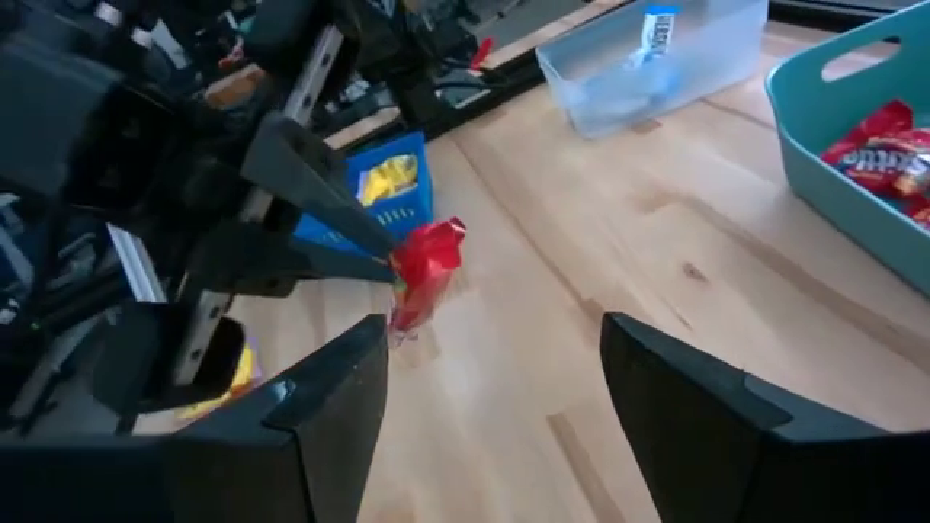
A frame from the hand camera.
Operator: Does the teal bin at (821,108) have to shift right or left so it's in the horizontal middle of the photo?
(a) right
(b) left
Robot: (b)
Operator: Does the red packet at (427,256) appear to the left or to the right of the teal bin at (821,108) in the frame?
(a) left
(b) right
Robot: (a)
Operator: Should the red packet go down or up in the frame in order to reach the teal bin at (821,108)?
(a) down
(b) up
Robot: (b)
